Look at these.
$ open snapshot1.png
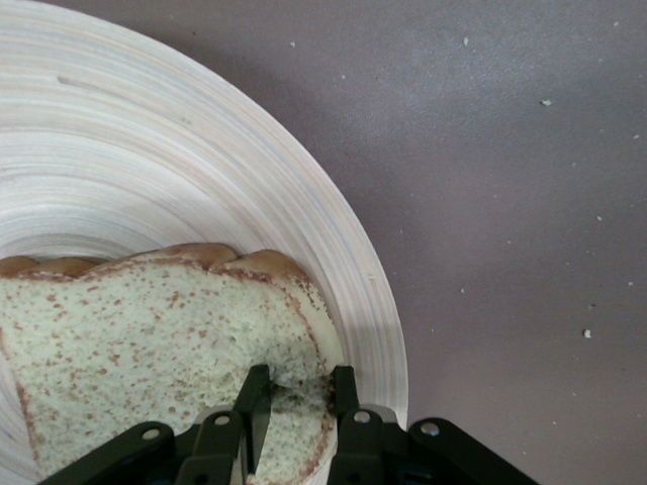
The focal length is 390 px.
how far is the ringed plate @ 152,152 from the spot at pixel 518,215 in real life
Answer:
6.3 inches
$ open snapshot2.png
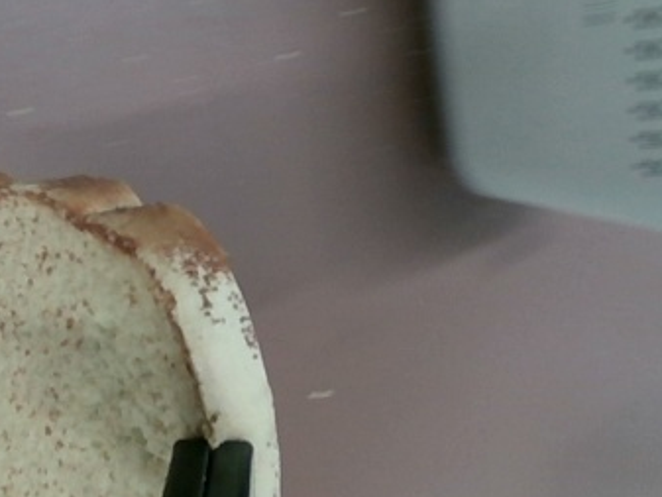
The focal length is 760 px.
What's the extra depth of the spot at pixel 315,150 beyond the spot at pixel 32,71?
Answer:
3.8 inches
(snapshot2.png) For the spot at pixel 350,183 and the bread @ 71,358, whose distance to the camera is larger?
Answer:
the spot at pixel 350,183
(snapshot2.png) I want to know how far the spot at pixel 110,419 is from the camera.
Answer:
6.7 inches
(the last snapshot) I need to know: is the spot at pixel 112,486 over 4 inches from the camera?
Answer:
yes
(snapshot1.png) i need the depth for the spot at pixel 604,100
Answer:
6.8 inches
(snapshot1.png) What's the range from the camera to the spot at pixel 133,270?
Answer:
5.8 inches
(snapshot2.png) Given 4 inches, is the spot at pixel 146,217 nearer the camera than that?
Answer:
no
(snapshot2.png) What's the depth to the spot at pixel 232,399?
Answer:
6.1 inches
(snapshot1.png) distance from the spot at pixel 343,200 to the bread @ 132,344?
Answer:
3.9 inches
